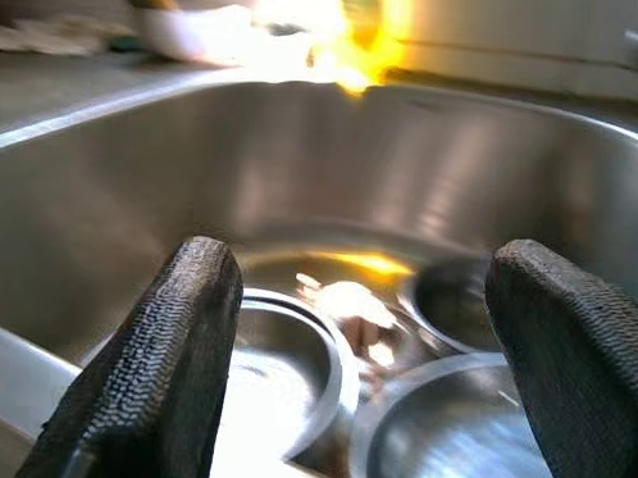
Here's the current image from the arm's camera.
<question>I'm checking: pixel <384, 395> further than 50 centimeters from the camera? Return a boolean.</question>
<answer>False</answer>
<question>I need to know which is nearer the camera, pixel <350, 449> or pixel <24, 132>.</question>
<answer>pixel <350, 449></answer>
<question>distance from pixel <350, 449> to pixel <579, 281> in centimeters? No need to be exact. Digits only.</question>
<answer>26</answer>
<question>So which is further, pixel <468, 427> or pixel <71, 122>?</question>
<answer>pixel <71, 122></answer>
